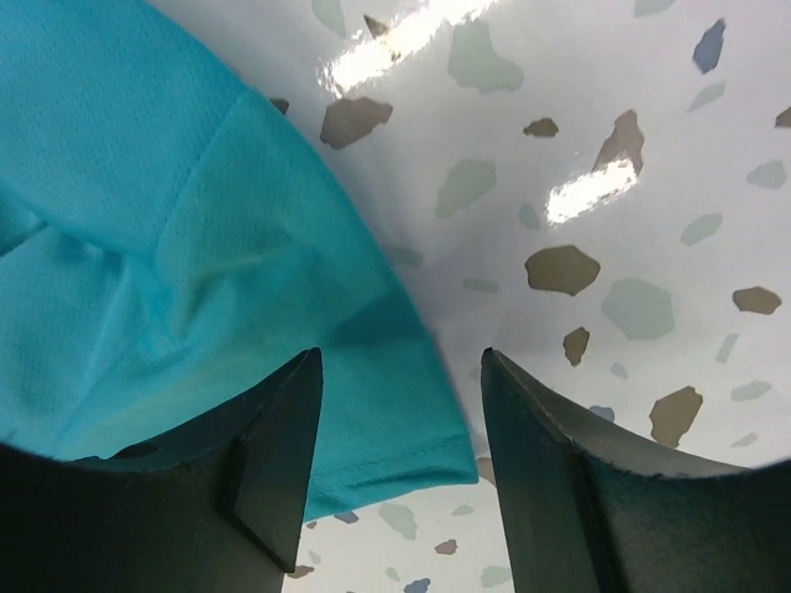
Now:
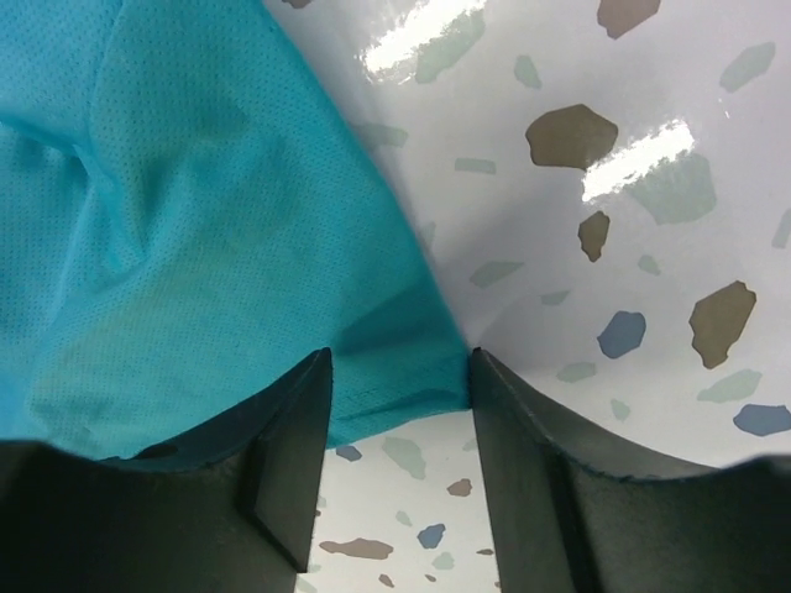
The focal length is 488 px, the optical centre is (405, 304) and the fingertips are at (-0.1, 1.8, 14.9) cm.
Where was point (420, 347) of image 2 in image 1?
[425, 430]
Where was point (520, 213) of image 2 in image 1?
[516, 324]
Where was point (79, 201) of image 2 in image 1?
[112, 288]
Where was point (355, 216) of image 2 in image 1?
[375, 318]
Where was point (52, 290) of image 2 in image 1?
[81, 370]
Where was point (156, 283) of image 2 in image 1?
[192, 371]
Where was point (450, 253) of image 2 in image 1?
[455, 352]
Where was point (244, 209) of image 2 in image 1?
[279, 312]
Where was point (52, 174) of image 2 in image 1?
[90, 266]
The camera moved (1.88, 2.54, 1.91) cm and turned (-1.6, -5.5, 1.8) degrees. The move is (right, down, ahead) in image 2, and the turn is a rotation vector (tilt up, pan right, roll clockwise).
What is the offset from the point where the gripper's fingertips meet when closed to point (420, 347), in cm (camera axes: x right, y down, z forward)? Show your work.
Same point in image 1: (425, 430)
Lens distortion: small
With the camera's turn undone = (425, 430) rotated by (1.6, 5.5, -1.8) degrees = (476, 415)
Shift in y = 415 - 347 = 68 px
Pixels from centre = 415 - 304 = 111 px
Depth = (focal length * move down - pixels from centre * move ahead) / shift = (488 * 2.54 - 111 * 1.91) / 68 = (1239.52 - 212.01) / 68 = 1027.51 / 68 = 15.1 cm
Right of the camera = (x - centre x) * depth / focal length = (420 - 405) * 15.1 / 488 = 0.5 cm
Down from the camera = (y - centre y) * depth / focal length = (347 - 304) * 15.1 / 488 = 1.3 cm
From the fingertips = (right, down, depth) - fingertips = (0.5, 1.3, 15.1) - (-0.1, 1.8, 14.9) = (0.6, -0.5, 0.2) cm
Between the fingers? yes
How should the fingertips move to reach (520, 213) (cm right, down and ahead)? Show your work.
Same point in image 1: (516, 324)
Lens distortion: small
With the camera's turn undone = (516, 324) rotated by (1.6, 5.5, -1.8) degrees = (567, 306)
Shift in y = 306 - 213 = 93 px
Pixels from centre = 306 - 304 = 2 px
Depth = (focal length * move down - pixels from centre * move ahead) / shift = (488 * 2.54 - 2 * 1.91) / 93 = (1239.52 - 3.82) / 93 = 1235.7 / 93 = 13.3 cm
Right of the camera = (x - centre x) * depth / focal length = (520 - 405) * 13.3 / 488 = 3.1 cm
Down from the camera = (y - centre y) * depth / focal length = (213 - 304) * 13.3 / 488 = -2.5 cm
From the fingertips = (right, down, depth) - fingertips = (3.1, -2.5, 13.3) - (-0.1, 1.8, 14.9) = (3.2, -4.3, -1.6) cm
Between the fingers? no
